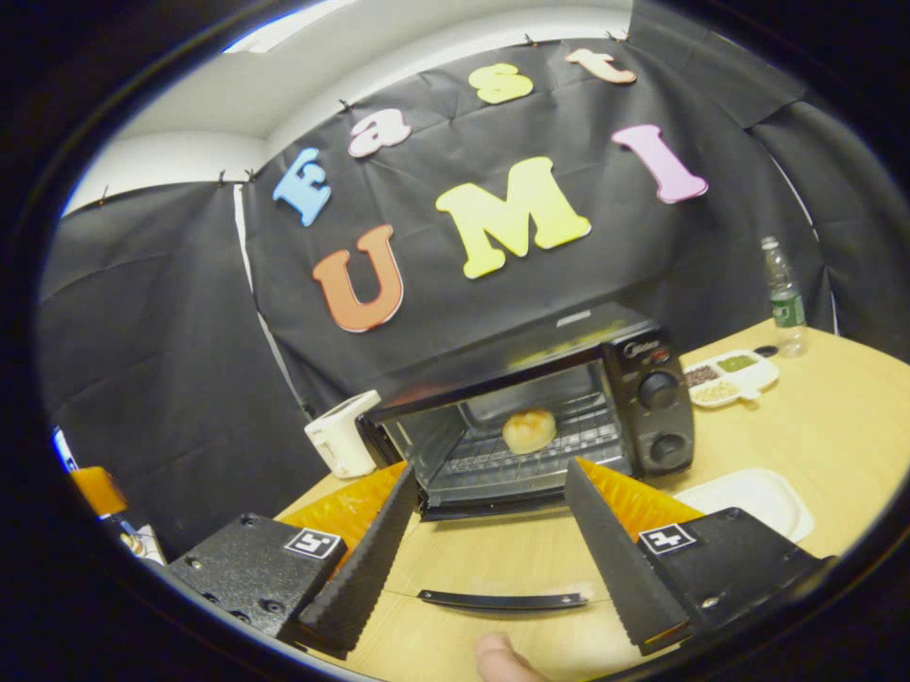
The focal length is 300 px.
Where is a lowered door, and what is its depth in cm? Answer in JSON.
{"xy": [493, 499], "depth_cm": 31.2}
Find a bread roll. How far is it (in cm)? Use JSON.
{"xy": [529, 431], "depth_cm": 37.9}
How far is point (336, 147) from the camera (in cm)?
74.0
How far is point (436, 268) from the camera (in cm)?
77.5
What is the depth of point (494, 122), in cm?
65.8
